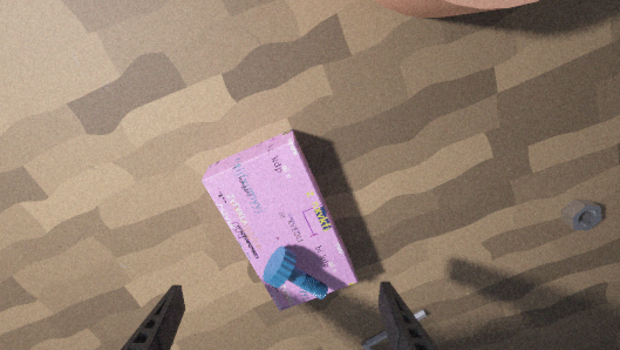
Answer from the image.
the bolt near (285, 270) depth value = 15.5 centimetres
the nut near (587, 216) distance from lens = 20.3 centimetres
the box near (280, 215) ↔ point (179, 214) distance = 6.2 centimetres
